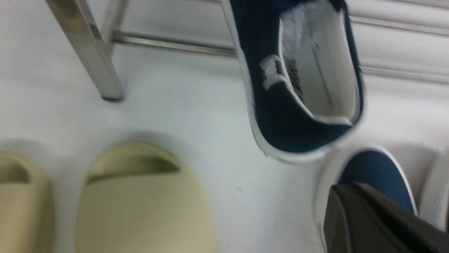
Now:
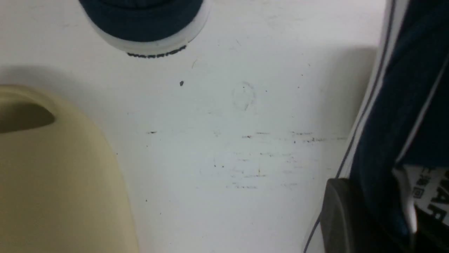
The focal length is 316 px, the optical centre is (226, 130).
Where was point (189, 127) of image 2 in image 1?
[267, 188]
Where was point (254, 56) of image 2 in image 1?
hidden
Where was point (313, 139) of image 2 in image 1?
hidden
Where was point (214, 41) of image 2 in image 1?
hidden
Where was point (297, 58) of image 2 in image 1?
[350, 143]
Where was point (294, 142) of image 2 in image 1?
hidden
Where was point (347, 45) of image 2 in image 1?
[387, 138]
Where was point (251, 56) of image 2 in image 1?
hidden
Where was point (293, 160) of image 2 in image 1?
hidden
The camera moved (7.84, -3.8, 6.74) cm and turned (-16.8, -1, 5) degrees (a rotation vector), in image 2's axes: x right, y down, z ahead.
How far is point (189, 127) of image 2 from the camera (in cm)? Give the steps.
Match in image 1: (267, 188)
Lens distortion: small
Corrected for the turn = (267, 188) rotated by (16.8, 1, -5) degrees = (273, 91)
Disparity in x = 273 - 189 = 84 px
Pixels from centre = 273 - 226 = 47 px
Depth = (focal length × move right - pixels from centre × move ahead) / disparity = (316 × 7.84 - 47 × 6.74) / 84 = (2477.44 - 316.78) / 84 = 2160.66 / 84 = 25.7 cm
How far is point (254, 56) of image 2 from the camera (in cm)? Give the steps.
Match in image 1: hidden, so can't triangulate
Depth ≈ 26.2 cm
